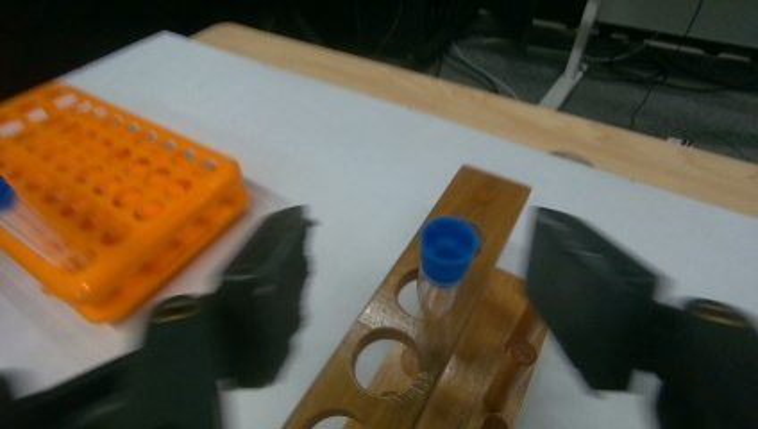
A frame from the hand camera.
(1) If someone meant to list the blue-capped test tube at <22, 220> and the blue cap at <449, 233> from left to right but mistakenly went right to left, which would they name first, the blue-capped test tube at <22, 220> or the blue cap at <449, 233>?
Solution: the blue cap
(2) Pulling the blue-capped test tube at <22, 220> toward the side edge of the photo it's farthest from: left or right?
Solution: right
